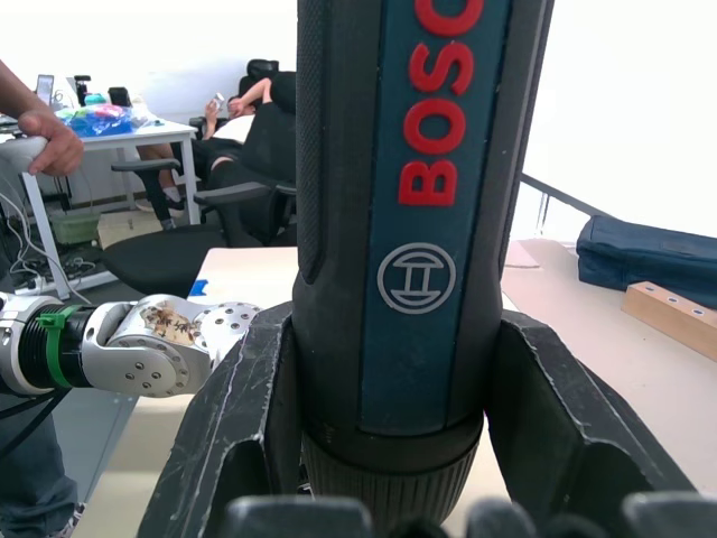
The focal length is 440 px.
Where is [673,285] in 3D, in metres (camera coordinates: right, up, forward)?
(0.392, -0.025, 0.549)

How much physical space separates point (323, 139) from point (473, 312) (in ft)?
0.113

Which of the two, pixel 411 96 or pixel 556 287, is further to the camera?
pixel 556 287

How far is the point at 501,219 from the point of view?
0.065 m

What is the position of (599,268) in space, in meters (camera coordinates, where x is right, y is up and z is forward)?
(0.319, -0.005, 0.587)

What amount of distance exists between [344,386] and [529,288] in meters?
0.550

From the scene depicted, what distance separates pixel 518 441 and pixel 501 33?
0.061m

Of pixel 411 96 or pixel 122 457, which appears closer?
pixel 411 96

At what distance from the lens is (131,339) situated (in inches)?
10.65

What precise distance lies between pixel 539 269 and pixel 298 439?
0.617 meters

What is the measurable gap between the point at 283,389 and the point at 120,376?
0.255m

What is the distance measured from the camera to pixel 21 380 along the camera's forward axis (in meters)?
0.283

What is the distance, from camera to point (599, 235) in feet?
1.997

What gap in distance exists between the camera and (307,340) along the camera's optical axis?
74 millimetres

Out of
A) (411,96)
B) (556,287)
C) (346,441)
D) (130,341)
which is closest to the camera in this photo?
(411,96)

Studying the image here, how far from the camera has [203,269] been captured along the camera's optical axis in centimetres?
61.4

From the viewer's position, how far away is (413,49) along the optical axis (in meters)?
0.056

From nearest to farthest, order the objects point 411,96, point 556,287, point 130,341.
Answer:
point 411,96 → point 130,341 → point 556,287

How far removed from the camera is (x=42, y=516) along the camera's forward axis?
889mm

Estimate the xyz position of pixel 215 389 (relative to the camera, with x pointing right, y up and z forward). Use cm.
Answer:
(-2.1, -1.8, 6.4)

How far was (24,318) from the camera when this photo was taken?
281 millimetres

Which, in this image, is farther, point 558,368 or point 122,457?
point 122,457

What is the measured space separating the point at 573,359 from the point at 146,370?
268 millimetres
